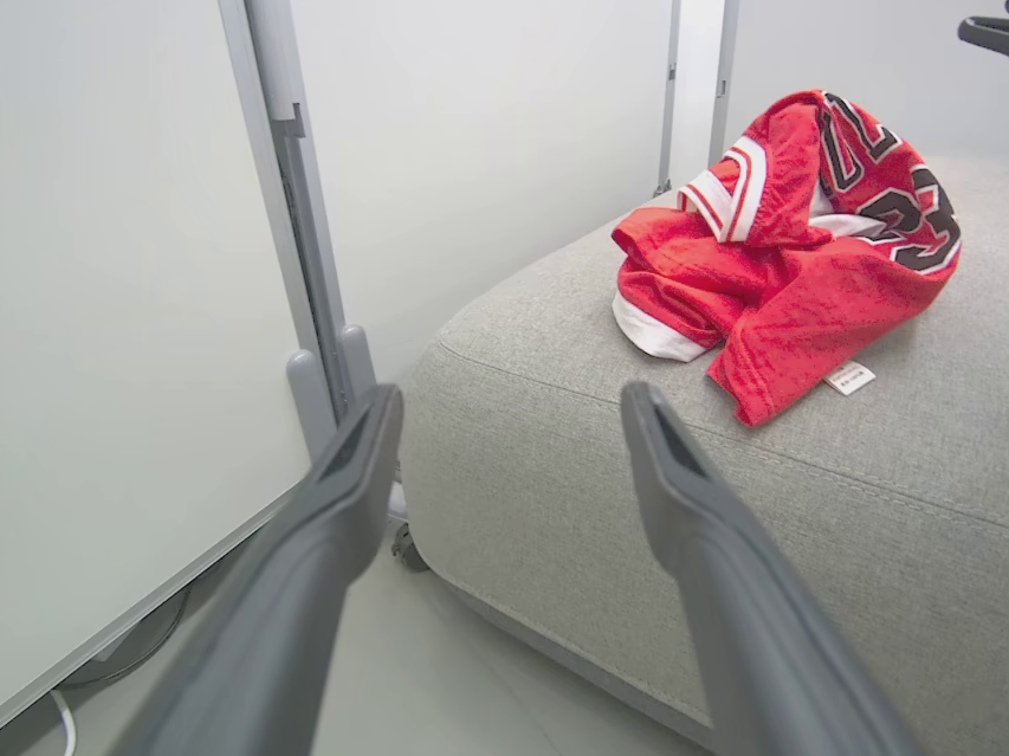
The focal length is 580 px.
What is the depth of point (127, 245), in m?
0.487
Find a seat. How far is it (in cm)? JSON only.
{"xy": [953, 482], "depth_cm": 28.9}
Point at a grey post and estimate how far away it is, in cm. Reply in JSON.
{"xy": [291, 188], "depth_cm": 62.1}
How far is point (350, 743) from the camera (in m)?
0.515
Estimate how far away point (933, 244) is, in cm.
35.8
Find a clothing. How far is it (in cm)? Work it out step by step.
Position in the image: (788, 270)
Opposite edges: (654, 356), (918, 154)
Apparent size = √((918 - 654)² + (356 - 154)²) = 332 px
Physical size ≈ 21.3 cm
Distance from the camera = focal length × physical size / apparent size = 580 × 21.3 / 332 = 37.2 cm
